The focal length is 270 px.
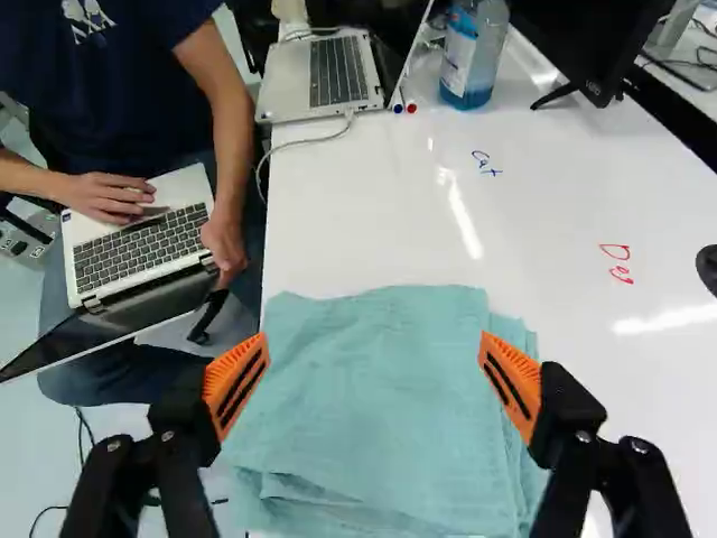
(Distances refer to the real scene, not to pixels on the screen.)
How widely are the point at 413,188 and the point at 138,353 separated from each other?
682mm

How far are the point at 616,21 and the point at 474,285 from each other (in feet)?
1.217

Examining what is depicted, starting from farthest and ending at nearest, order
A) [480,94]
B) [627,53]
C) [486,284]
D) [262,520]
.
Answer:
[480,94] → [627,53] → [486,284] → [262,520]

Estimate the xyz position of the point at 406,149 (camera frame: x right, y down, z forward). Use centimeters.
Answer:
(5.5, -19.4, 39.7)

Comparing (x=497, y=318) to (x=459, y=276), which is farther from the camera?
(x=459, y=276)

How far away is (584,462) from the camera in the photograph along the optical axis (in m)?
0.093

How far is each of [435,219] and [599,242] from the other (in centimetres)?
18.1

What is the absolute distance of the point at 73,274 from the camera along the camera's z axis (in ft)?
1.589

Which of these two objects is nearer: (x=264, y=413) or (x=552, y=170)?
(x=264, y=413)

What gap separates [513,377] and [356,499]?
0.143 m

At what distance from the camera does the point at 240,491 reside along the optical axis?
0.191 metres

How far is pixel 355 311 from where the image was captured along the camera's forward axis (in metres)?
0.262

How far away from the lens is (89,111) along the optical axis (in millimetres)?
430

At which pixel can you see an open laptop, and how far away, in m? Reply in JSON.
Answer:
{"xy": [300, 91], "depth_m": 0.478}

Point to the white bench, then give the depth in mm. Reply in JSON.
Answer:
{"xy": [370, 230], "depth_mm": 321}

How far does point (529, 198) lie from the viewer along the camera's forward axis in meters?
0.331

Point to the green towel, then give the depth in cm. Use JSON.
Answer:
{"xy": [381, 409], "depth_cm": 21.6}

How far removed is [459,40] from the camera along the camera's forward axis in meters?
0.372

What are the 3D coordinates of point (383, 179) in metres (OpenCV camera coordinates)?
(0.020, -0.137, 0.366)

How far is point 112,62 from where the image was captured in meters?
0.397
